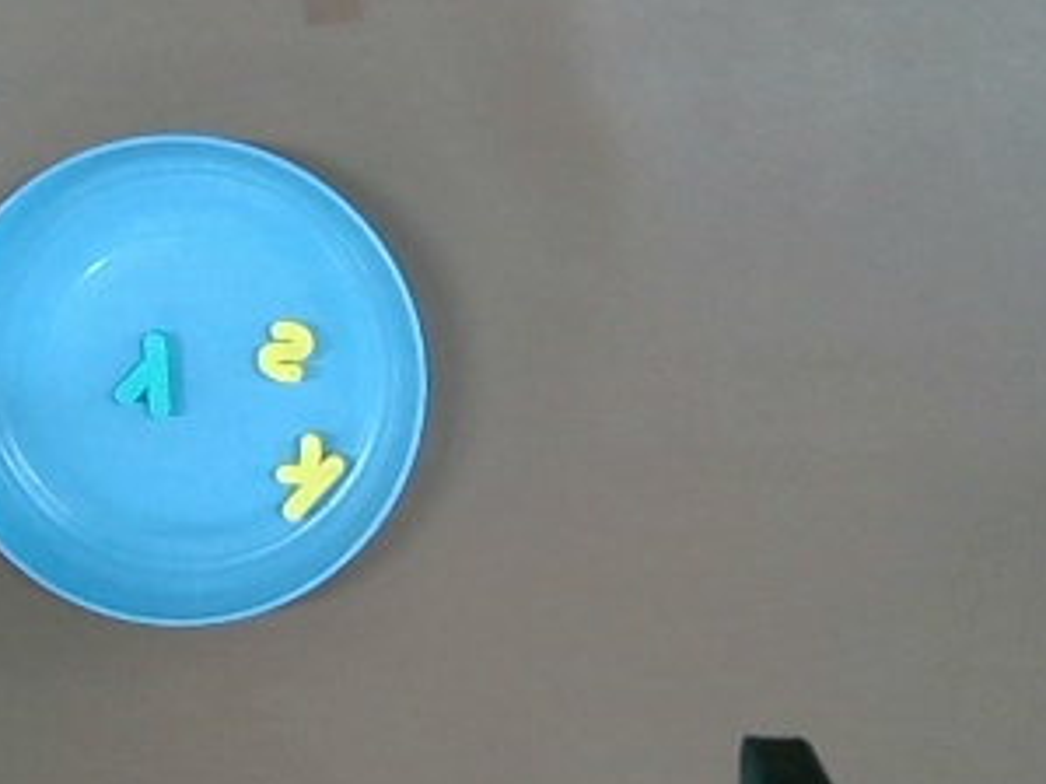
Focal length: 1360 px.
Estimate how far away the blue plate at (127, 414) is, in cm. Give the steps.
Actual size ≈ 19.8 cm
Edge pixels: (178, 138), (178, 624)
Size in pixels = 624 - 138 = 486 px
Distance = focal length · actual size / size in pixels = 1360 · 19.8 / 486 = 55.4 cm
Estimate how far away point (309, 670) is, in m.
0.57
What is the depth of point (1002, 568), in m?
0.57
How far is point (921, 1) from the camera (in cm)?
55.5
